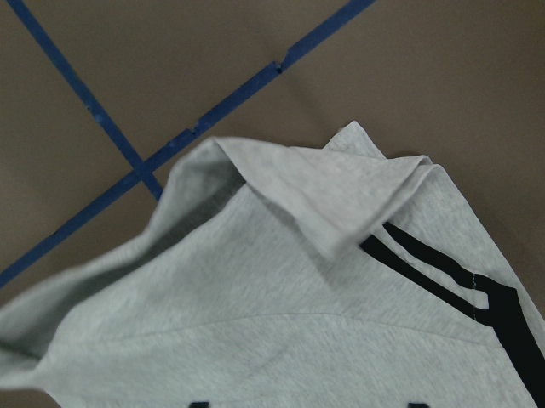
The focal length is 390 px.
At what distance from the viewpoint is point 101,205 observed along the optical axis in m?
0.298

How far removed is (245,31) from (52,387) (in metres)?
0.283

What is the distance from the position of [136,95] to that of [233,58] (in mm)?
75

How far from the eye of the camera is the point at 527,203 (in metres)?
0.259

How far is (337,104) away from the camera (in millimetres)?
264

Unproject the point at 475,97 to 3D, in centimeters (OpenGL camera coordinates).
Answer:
(13.0, 6.8, -25.2)

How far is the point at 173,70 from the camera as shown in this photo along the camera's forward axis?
0.273 meters

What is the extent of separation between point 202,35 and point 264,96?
0.193 feet

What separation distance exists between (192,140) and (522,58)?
221 mm

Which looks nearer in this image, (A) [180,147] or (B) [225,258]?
(B) [225,258]

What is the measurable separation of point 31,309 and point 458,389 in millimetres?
309

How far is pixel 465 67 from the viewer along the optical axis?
250 millimetres

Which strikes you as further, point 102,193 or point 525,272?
point 102,193

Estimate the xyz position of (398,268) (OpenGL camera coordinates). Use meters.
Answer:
(0.085, -0.045, -0.268)

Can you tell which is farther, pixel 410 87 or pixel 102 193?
pixel 102 193

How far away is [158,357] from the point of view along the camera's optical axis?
26.0 cm

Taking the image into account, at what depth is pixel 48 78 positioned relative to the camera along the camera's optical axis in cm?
28.7

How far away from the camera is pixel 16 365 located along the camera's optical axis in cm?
28.4

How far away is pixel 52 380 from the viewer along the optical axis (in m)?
0.273

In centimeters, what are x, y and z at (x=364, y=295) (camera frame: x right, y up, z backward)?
(6.2, -6.4, -27.0)

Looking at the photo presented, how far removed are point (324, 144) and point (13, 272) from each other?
0.881ft
